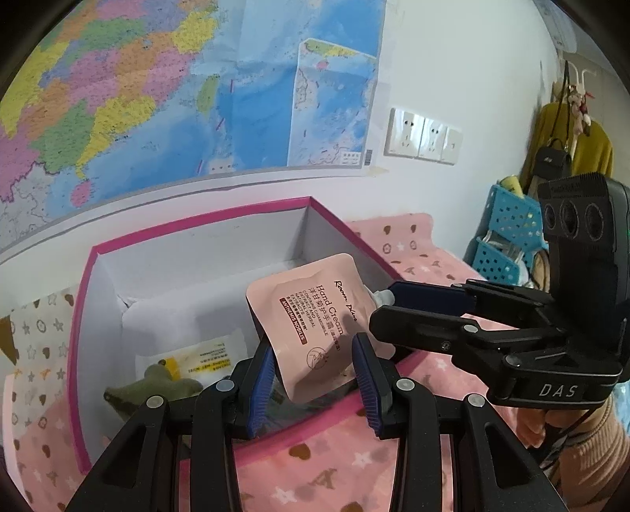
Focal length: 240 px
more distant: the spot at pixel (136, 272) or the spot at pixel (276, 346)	the spot at pixel (136, 272)
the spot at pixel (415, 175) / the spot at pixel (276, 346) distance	43 cm
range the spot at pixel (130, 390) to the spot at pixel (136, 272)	16 cm
